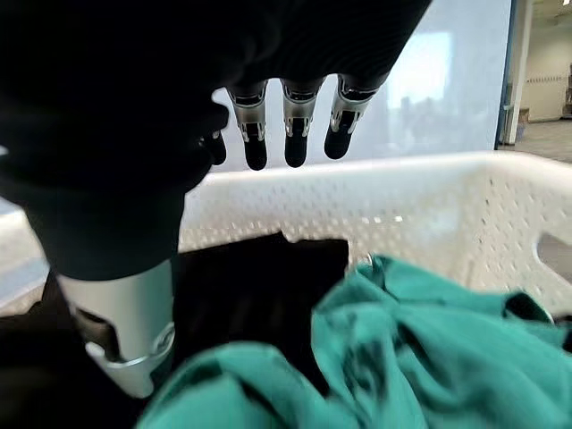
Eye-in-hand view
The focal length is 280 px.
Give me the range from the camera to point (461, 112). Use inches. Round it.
It's roughly 18 in from the lens.
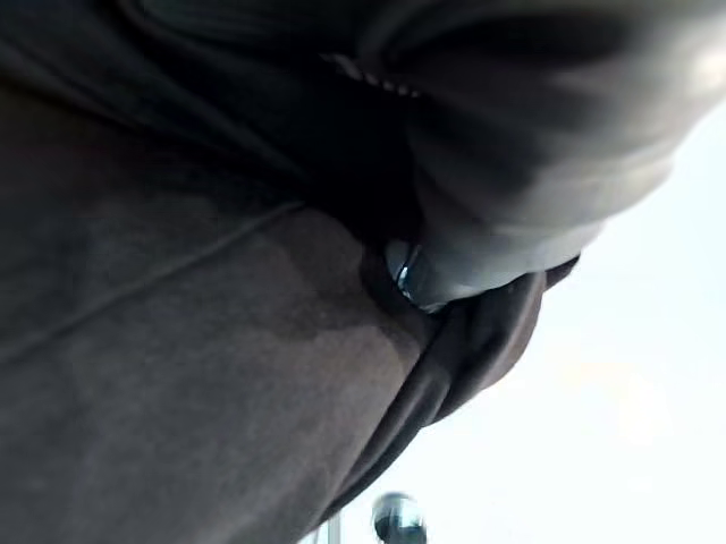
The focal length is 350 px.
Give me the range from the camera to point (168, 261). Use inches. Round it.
It's roughly 3 in from the lens.
